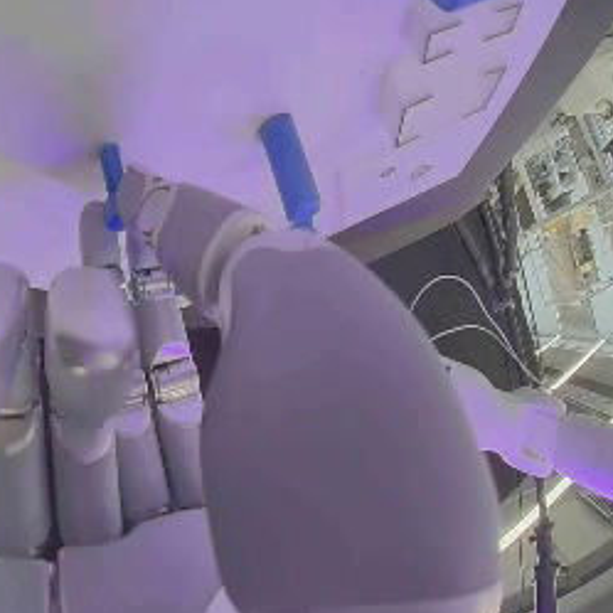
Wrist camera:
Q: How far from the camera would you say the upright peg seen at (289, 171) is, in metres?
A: 0.144
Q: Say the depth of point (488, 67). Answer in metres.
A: 0.156
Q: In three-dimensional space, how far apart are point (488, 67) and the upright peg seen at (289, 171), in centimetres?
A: 12.5
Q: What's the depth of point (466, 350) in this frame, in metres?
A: 0.761
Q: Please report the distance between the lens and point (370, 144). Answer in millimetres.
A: 222
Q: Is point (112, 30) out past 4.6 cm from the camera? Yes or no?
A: Yes.
